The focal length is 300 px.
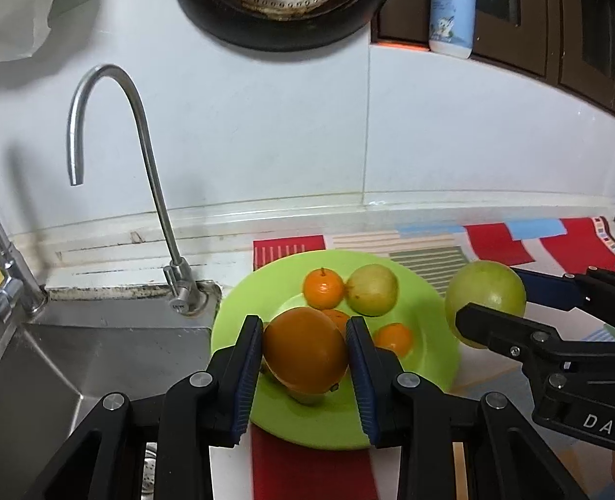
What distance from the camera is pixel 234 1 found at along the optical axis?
19.6 centimetres

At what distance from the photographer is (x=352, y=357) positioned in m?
0.10

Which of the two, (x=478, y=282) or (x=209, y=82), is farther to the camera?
(x=209, y=82)

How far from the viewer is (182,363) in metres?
0.26

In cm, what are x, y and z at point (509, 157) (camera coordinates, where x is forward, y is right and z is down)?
(36.1, 30.6, -13.9)

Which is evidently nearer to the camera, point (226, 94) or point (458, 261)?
point (226, 94)

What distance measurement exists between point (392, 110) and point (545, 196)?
1.132 feet

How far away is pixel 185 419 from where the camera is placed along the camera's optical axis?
61mm

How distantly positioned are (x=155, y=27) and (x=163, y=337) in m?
0.34

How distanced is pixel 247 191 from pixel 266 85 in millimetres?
131

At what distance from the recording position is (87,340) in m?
0.28

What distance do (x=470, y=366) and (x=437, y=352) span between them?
0.131 feet

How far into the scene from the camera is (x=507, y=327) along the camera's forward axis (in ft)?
0.35

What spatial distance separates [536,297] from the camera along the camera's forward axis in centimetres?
13.8

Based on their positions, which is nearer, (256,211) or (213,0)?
(213,0)

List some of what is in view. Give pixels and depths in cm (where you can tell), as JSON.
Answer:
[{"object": "soap bottle", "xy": [451, 9], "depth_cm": 24.4}, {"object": "green plate", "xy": [424, 335], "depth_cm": 24.9}, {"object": "steel sink", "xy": [40, 370]}, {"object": "yellow pear", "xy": [373, 289], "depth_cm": 25.7}]

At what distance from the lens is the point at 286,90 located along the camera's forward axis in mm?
290

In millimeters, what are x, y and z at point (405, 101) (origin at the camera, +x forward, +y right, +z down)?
(308, 116, -174)
